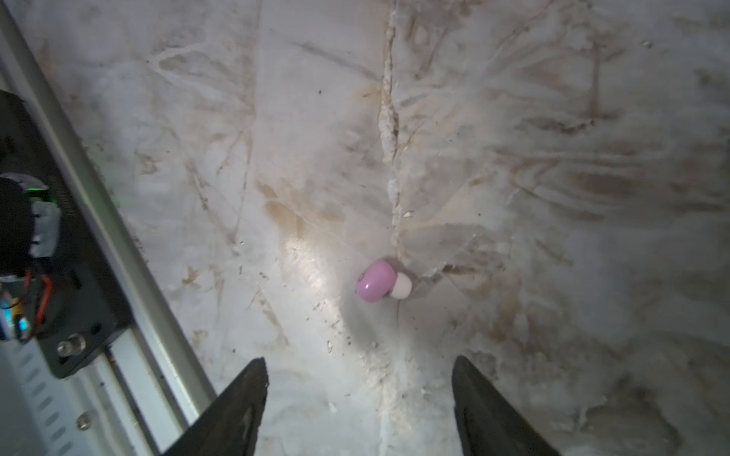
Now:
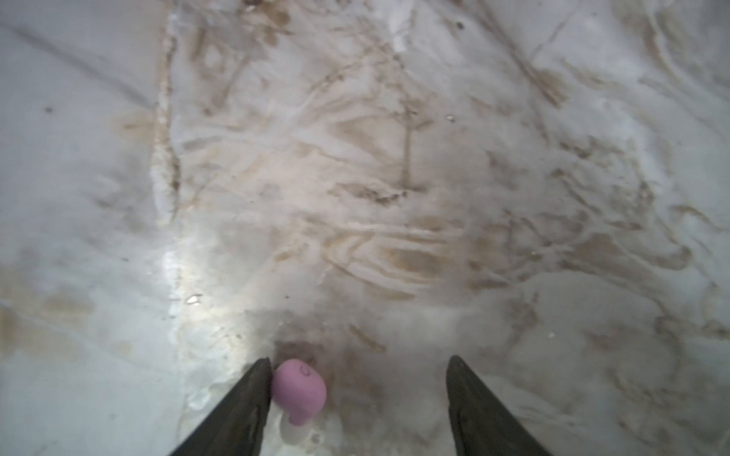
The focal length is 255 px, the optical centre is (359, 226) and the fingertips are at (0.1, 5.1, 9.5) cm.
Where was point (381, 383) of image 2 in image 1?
[567, 293]
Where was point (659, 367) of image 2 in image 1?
out of view
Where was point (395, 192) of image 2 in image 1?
[582, 121]
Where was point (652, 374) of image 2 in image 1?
out of view
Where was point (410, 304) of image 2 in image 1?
[600, 224]
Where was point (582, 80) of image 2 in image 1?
out of view
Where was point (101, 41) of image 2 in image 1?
[348, 39]
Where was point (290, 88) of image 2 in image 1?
[481, 47]
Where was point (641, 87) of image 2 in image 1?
out of view
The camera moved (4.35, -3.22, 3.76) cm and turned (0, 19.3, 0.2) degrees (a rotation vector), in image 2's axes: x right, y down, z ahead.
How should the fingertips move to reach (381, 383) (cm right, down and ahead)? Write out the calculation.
Same point in image 1: (567, 293)
Lens distortion: small
Corrected for the turn = (567, 293) rotated by (0, -19.3, -0.2) degrees = (452, 281)
Shift in y = 281 - 383 = -102 px
Pixels from centre = 281 - 226 = 55 px
Depth = (focal length * move down - pixels from centre * move ahead) / shift = (255 * (-3.22) - 55 * 3.76) / (-102) = (-821.1 - 206.8) / (-102) = -1027.9 / (-102) = 10.1 cm
Right of the camera ~ 0.9 cm
Down from the camera ~ 5.8 cm
From the fingertips = (right, down, depth) - fingertips = (0.9, 5.8, 10.1) - (0.1, 5.1, 9.5) = (0.8, 0.7, 0.6) cm
Between the fingers? yes
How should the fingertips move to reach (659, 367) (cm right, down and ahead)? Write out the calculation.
Same point in image 1: out of view, so can't triangulate
Depth ~ 12.4 cm
Right of the camera ~ 14.6 cm
Down from the camera ~ 6.4 cm
From the fingertips = (right, down, depth) - fingertips = (14.6, 6.4, 12.4) - (0.1, 5.1, 9.5) = (14.5, 1.3, 2.9) cm
Between the fingers? no
